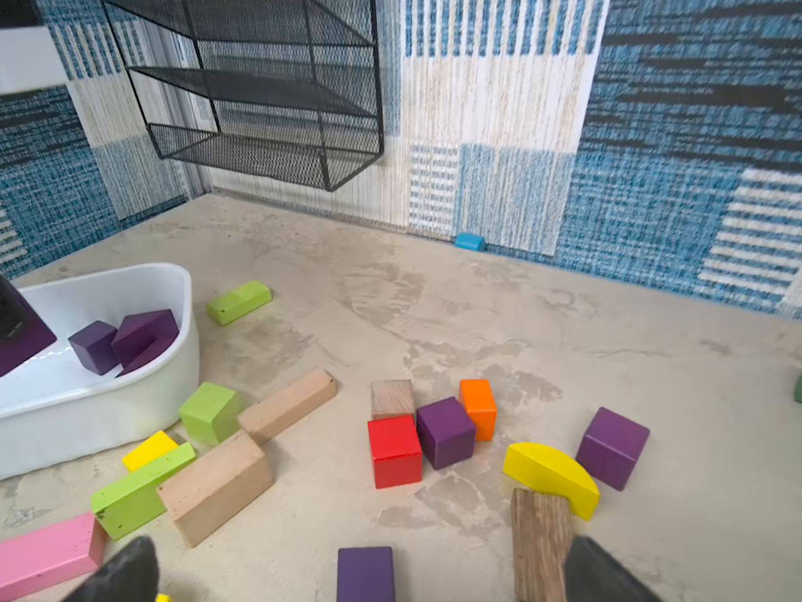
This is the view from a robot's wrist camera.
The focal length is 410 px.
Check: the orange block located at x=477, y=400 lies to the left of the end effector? no
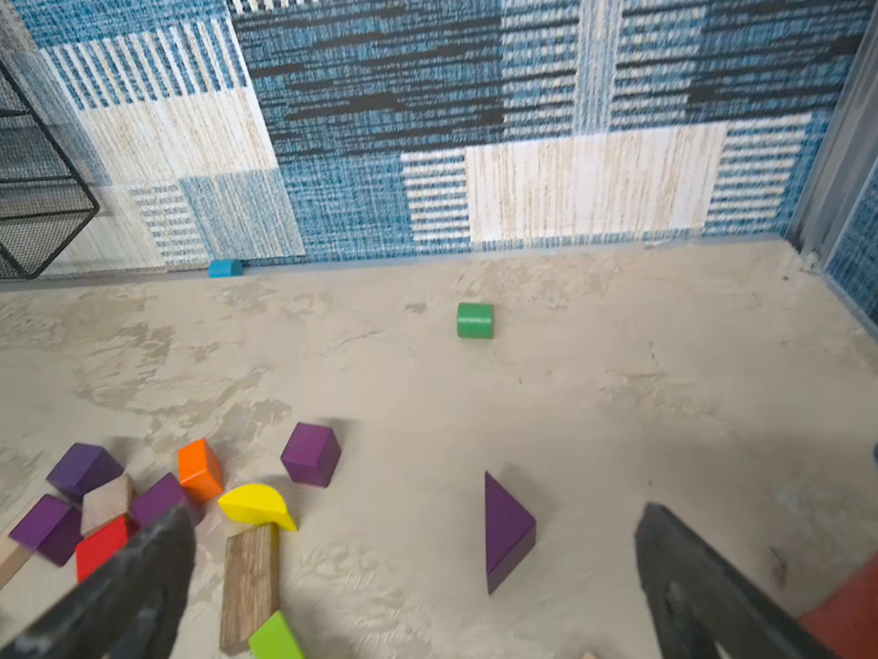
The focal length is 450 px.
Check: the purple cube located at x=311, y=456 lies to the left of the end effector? yes
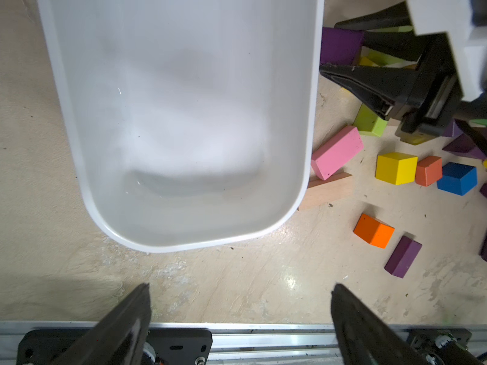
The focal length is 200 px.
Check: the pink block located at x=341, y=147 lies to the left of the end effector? no
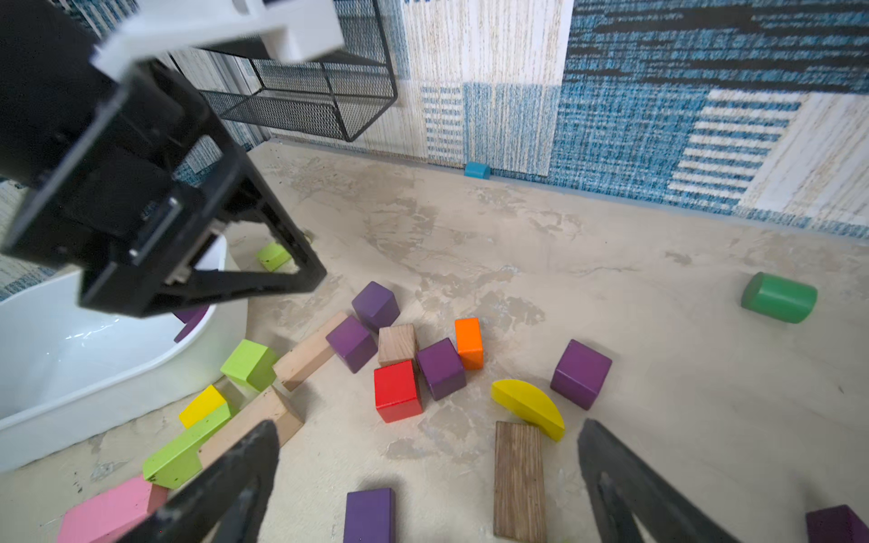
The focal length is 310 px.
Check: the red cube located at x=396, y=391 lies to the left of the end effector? yes
